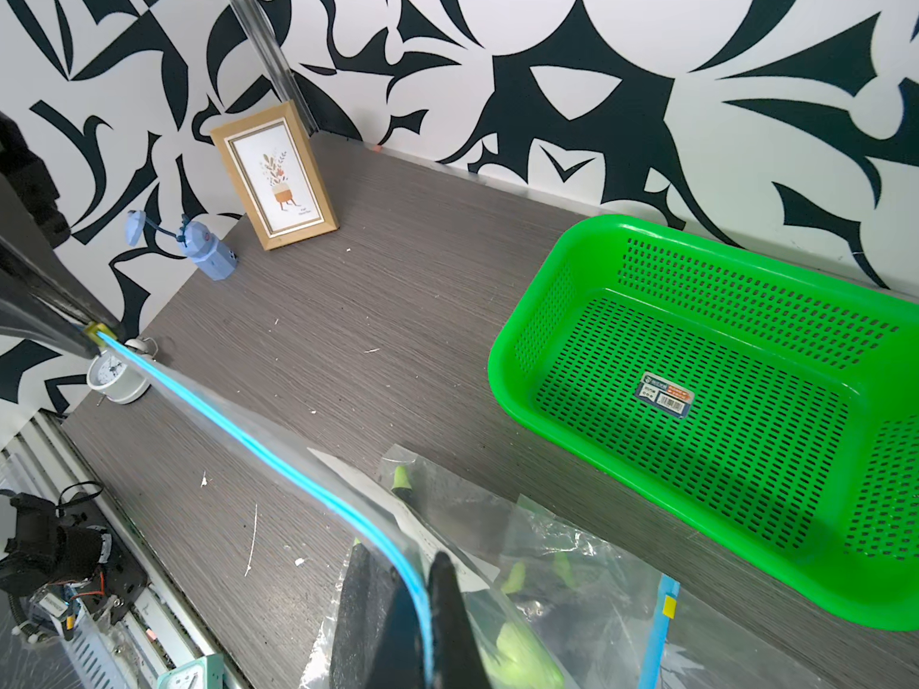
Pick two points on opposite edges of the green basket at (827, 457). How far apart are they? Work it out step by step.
Actual size: about 25.4 cm
Edge pixels: (693, 526), (843, 281)
Apparent size = sqrt((843 - 693)^2 + (526 - 281)^2) = 287 px
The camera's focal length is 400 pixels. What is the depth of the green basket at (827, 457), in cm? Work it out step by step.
Depth = focal length * actual size / apparent size = 400 * 25.4 / 287 = 35.4 cm
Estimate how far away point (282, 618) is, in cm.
46.2
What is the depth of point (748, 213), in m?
0.48
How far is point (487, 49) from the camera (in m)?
0.52
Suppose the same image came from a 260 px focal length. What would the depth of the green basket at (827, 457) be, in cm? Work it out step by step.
Depth = focal length * actual size / apparent size = 260 * 25.4 / 287 = 23.0 cm
